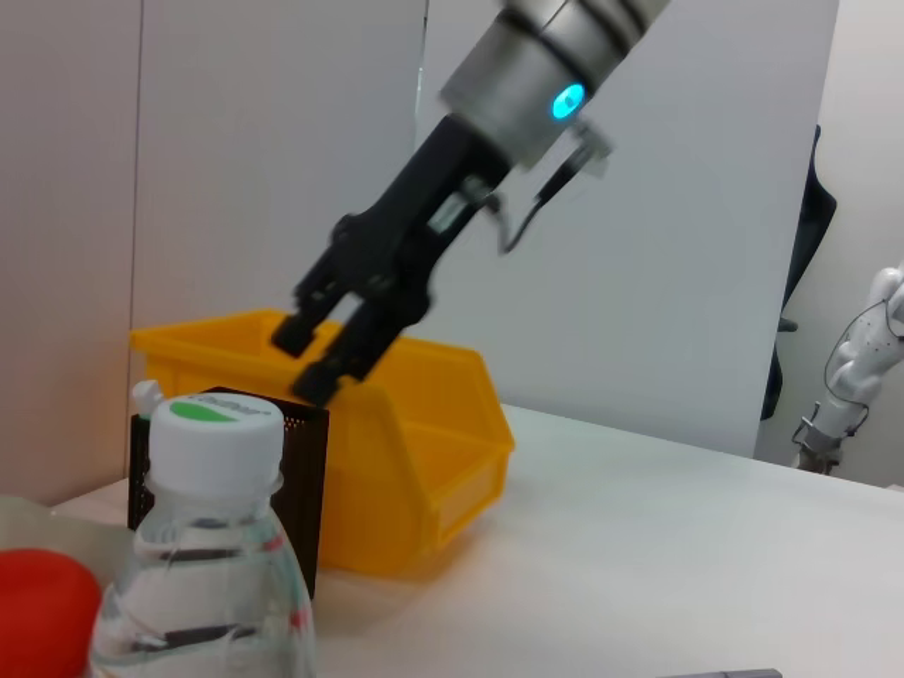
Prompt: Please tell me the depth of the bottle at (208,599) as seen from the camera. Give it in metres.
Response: 0.212 metres.

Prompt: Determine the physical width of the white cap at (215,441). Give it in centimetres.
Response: 3.1 centimetres.

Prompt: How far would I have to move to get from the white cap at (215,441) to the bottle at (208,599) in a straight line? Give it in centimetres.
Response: 4.1 centimetres.

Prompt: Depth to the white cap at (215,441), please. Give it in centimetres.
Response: 20.3 centimetres.

